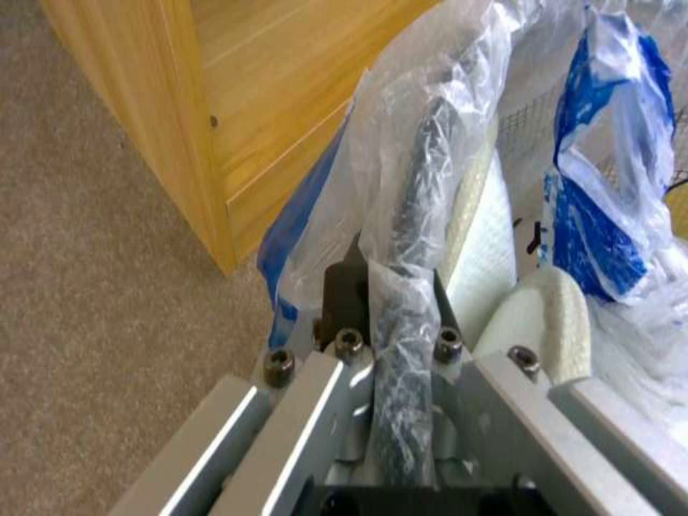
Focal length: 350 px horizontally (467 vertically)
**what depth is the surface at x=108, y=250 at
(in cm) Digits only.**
38.7

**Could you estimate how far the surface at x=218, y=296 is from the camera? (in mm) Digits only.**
383

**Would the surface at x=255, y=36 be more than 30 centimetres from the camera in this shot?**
Yes

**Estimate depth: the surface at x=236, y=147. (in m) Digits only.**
0.339

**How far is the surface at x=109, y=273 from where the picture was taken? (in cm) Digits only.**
37.8

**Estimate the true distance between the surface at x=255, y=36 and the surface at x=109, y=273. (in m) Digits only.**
0.257

